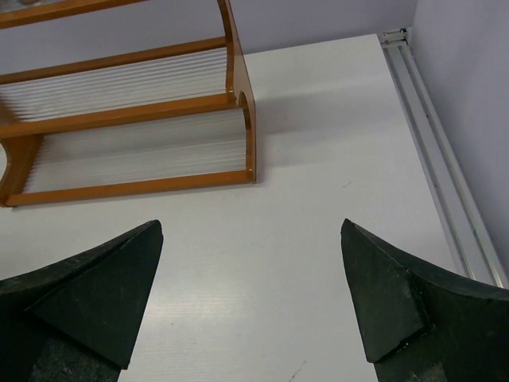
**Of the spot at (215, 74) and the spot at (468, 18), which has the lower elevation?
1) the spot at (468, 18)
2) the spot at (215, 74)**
2

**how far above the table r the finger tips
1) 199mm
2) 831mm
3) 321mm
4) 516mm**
3

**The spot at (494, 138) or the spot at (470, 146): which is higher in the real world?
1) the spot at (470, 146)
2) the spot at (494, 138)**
2

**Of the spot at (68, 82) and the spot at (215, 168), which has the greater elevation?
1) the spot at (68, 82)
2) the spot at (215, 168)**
1

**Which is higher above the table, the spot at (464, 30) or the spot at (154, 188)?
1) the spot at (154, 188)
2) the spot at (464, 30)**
2

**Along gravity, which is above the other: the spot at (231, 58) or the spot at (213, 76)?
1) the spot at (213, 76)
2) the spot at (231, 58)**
2

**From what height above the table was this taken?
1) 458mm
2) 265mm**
1

